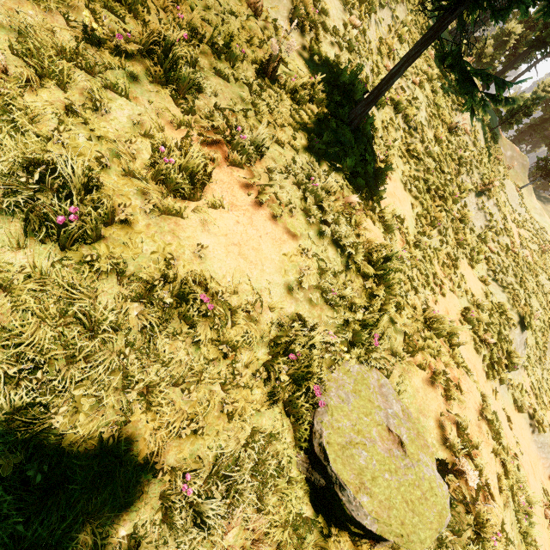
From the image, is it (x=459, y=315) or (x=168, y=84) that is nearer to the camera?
(x=168, y=84)

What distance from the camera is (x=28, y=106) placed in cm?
233

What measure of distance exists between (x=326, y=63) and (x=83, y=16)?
14.5 ft

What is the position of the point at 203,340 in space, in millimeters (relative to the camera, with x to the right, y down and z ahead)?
(-664, 608, 2543)

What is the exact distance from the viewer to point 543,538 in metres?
7.71

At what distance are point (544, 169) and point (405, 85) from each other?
25.0 m

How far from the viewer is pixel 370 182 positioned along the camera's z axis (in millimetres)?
5742

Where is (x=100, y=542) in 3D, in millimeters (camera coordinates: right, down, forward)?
(-1160, 1784, 1833)

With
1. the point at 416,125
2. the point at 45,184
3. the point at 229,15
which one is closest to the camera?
the point at 45,184

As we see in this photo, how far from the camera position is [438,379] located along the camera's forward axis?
3879mm

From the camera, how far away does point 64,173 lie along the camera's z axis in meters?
2.12

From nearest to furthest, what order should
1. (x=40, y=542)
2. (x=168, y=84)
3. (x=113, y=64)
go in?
(x=40, y=542) → (x=113, y=64) → (x=168, y=84)

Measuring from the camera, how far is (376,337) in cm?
354

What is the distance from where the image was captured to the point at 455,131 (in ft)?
39.4

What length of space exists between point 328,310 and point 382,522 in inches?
81.3

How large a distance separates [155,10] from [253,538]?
5.72 meters

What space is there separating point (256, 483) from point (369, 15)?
36.0ft

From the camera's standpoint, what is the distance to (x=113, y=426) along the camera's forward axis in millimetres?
1980

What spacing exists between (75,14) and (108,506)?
14.3 ft

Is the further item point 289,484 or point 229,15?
point 229,15

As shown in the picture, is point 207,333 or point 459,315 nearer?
point 207,333

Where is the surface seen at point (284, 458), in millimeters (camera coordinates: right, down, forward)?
(96, 1790, 2684)

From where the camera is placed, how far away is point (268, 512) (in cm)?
245
